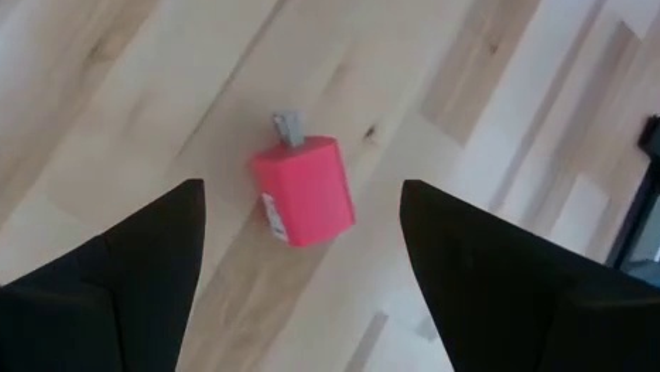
Determine whether the gripper is lined up with the pink block to a tolerance of 1.5 cm. Write 1 for yes and 0 for no.
Answer: 0
Along the approach axis, how far is the pink block ahead of the jaws? (Unit: centimetres) No need to be exact. Just the number.
Answer: 7
